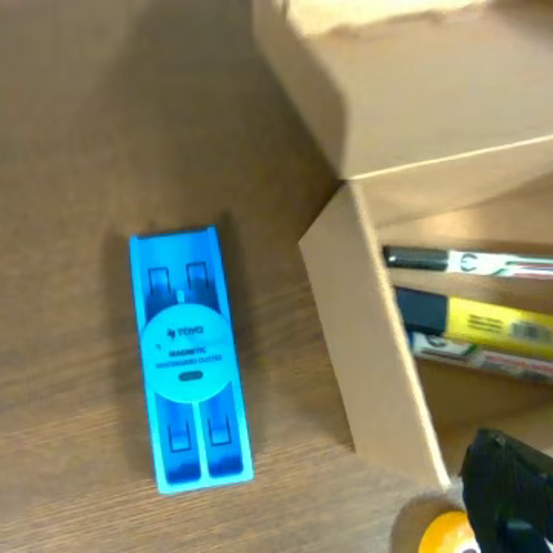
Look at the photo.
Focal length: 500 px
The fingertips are 20.0 centimetres off the table.
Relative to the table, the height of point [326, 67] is 6.5 centimetres.
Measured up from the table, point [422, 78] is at 7.2 centimetres.
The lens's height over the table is 30.0 centimetres.
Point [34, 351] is 0.0 centimetres above the table.
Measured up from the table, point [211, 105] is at 0.0 centimetres.
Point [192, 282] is 1.5 centimetres above the table.
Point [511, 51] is 6.7 centimetres above the table.
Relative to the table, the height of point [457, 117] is 9.0 centimetres.
